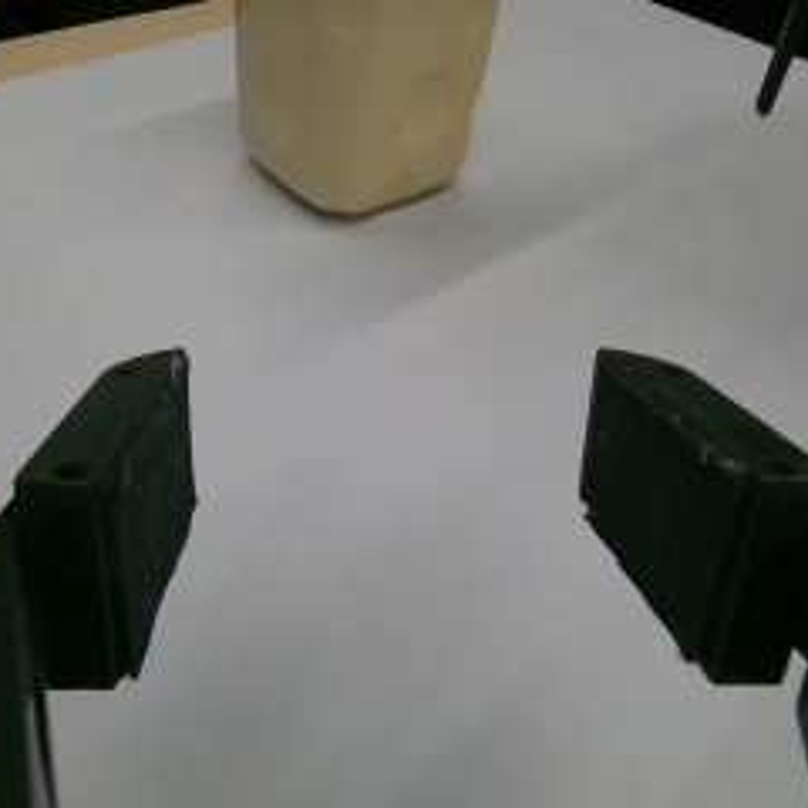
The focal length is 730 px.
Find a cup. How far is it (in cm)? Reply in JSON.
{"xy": [365, 92], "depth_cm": 25.8}
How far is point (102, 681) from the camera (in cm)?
7.9
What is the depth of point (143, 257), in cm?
28.0
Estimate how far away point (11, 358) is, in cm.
23.8
